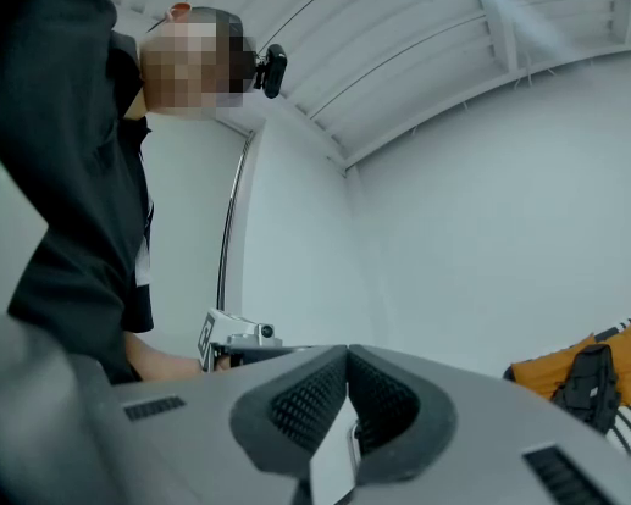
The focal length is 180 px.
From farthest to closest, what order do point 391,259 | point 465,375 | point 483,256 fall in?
1. point 391,259
2. point 483,256
3. point 465,375

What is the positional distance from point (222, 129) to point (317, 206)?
915 millimetres

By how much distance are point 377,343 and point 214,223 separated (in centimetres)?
137.6

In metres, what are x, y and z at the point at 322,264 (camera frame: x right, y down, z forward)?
(0.046, 0.075, 1.184)

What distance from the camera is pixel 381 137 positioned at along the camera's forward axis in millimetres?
1507

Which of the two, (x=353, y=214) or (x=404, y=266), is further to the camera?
(x=353, y=214)

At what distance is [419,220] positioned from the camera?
4.181 feet

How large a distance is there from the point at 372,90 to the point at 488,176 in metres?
1.200

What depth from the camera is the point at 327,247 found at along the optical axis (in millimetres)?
1274

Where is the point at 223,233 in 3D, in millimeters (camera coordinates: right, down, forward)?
(-525, -107, 1025)

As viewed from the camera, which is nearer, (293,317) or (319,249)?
(293,317)

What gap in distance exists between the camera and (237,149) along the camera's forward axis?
1.229 m

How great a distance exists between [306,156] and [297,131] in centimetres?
27.1

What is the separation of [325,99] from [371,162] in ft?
2.530

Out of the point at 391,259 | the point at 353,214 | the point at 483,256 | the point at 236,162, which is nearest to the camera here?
the point at 483,256

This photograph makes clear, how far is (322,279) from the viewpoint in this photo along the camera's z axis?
1.138 m

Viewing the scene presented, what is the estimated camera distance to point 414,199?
1340 millimetres

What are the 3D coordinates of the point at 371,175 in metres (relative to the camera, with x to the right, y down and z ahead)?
(0.550, -0.791, 1.723)

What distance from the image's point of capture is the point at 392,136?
4.871 feet

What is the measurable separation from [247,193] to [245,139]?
0.651 metres

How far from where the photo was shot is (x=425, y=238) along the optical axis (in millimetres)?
1209

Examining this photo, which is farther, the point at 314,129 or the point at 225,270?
the point at 314,129

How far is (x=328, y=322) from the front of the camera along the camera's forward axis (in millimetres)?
1049
